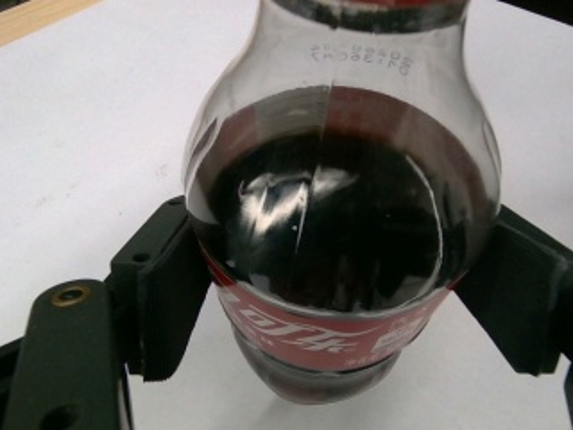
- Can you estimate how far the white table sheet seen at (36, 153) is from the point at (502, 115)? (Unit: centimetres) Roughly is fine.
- That's roughly 35 centimetres.
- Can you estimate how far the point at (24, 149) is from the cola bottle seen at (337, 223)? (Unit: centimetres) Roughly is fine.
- That's roughly 29 centimetres.
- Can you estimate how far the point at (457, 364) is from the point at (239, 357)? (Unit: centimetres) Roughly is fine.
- That's roughly 11 centimetres.
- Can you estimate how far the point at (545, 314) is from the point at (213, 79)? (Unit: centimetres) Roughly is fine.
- That's roughly 30 centimetres.
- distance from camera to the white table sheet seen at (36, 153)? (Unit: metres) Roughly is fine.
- It's roughly 0.28 metres from the lens.
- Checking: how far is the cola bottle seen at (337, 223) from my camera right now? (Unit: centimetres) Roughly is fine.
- Looks like 7 centimetres.
